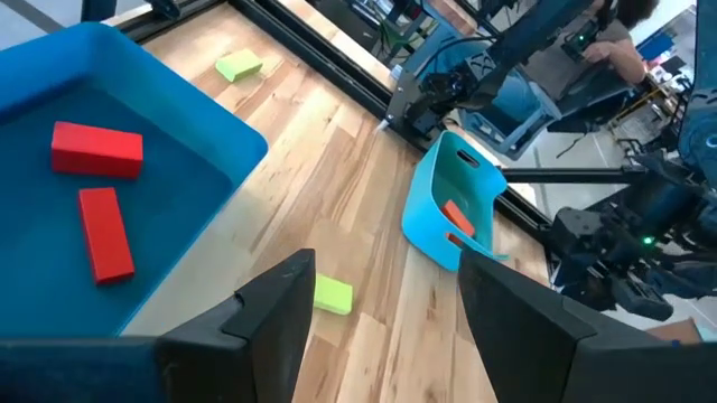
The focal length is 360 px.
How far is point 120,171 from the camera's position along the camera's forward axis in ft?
1.01

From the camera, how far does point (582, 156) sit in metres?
3.54

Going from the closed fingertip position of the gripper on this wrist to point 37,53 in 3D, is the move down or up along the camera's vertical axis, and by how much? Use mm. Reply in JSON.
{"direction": "up", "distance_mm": 136}

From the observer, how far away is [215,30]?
1.629ft

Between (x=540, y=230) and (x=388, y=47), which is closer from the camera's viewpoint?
(x=540, y=230)

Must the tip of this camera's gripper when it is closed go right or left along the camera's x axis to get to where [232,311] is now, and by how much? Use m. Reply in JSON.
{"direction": "left", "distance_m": 0.034}

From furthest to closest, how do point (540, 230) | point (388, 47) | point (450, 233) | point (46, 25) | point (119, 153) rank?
point (388, 47) > point (46, 25) > point (540, 230) > point (450, 233) > point (119, 153)

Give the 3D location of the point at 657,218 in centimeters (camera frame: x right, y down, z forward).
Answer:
(37.2, 1.8, 45.1)

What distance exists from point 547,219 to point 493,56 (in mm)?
372

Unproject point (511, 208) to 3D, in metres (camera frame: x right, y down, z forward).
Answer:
(0.287, 0.008, 0.690)

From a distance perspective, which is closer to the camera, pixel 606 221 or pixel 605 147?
pixel 606 221

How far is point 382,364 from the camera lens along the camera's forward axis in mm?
372

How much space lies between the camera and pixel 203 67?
0.45m

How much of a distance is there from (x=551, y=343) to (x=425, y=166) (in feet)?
1.55

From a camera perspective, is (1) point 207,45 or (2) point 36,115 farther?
(1) point 207,45

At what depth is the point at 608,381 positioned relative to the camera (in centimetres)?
5.3

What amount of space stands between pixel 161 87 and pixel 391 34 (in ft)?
7.90

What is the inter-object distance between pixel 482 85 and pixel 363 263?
332mm

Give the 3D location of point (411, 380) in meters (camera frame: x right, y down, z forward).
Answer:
(0.054, 0.186, 0.383)

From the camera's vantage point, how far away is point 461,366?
43.2 cm

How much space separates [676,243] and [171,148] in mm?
588

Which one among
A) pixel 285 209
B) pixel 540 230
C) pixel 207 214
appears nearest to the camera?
pixel 207 214

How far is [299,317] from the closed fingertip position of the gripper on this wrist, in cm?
3.4

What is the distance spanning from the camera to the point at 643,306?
435 mm

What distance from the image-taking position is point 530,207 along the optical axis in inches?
28.73

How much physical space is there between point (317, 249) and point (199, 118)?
0.18 m

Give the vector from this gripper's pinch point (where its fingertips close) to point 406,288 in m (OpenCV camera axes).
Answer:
(0.046, 0.084, 0.338)
